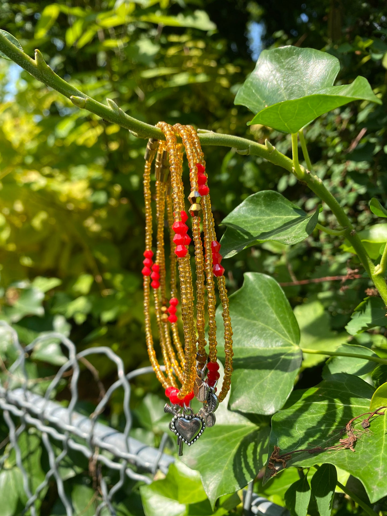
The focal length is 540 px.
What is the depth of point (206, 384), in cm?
20.9
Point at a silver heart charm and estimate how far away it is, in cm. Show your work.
Position in the image: (188, 427)
Edge pixels: (170, 424), (203, 430)
Size in pixels = sqrt((203 - 170)**2 + (430 - 424)**2) = 34 px
Real size ~ 1.3 cm
Distance from the camera = focal length * real size / size in pixels = 540 * 1.3 / 34 = 20.6 cm
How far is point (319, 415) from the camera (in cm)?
20.6
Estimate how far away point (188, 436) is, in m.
0.21
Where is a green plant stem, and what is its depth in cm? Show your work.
Position in the image: (295, 156)
Edge pixels: (292, 132), (299, 179)
Size in pixels = sqrt((299 - 292)**2 + (179 - 132)**2) = 48 px
Real size ~ 1.8 cm
Distance from the camera = focal length * real size / size in pixels = 540 * 1.8 / 48 = 20.2 cm
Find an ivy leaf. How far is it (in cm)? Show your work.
Position in the image: (295, 91)
Edge pixels: (237, 93), (368, 82)
Size in pixels = sqrt((368 - 237)**2 + (93 - 82)**2) = 131 px
Real size ~ 5.2 cm
Distance from the camera = focal length * real size / size in pixels = 540 * 5.2 / 131 = 21.4 cm
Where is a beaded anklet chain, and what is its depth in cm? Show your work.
Position in the image: (206, 274)
Edge pixels: (173, 127), (193, 441)
Size in pixels = sqrt((193 - 173)**2 + (441 - 127)**2) = 315 px
Real size ~ 12.4 cm
Distance from the camera = focal length * real size / size in pixels = 540 * 12.4 / 315 = 21.3 cm
